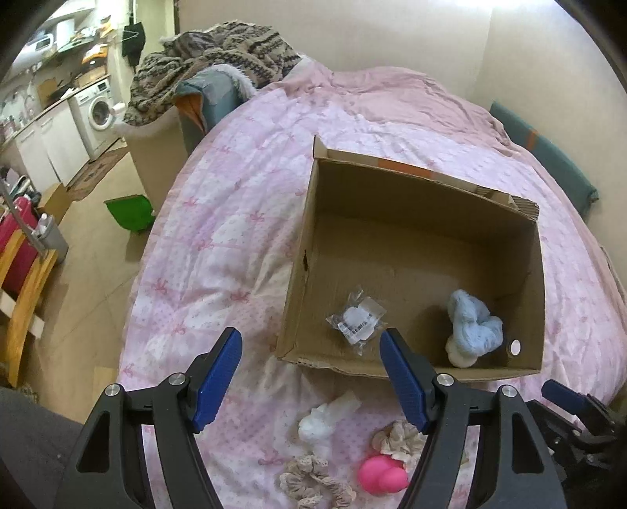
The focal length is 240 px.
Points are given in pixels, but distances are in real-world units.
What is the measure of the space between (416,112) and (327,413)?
1.214m

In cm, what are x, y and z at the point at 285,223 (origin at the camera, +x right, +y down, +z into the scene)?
(-3.7, -6.4, 35.6)

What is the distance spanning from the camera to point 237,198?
0.368 metres

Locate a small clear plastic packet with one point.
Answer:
(358, 319)

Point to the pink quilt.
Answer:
(234, 219)

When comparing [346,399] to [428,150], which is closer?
[346,399]

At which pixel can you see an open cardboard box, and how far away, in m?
(298,270), 0.196 m

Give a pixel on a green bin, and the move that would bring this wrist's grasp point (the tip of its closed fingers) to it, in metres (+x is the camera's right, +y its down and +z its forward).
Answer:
(131, 213), offset (-0.808, -0.270, 0.719)

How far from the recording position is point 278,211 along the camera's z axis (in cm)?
36.9

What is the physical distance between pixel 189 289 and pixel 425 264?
312 millimetres

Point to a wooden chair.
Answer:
(24, 298)

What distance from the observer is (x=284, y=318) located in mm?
173

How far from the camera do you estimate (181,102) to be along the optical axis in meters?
0.342

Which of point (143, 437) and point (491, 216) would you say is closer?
point (143, 437)

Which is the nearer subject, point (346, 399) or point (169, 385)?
point (169, 385)

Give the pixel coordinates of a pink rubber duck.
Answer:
(382,473)

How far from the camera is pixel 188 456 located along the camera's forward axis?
0.139ft

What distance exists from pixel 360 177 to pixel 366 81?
1283 millimetres

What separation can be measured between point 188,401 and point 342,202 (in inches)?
10.14

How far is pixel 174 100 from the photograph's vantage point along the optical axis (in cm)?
33.2

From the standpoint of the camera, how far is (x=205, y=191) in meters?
0.337

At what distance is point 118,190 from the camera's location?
1213 millimetres

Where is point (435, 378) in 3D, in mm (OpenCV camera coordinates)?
(46, 41, 73)
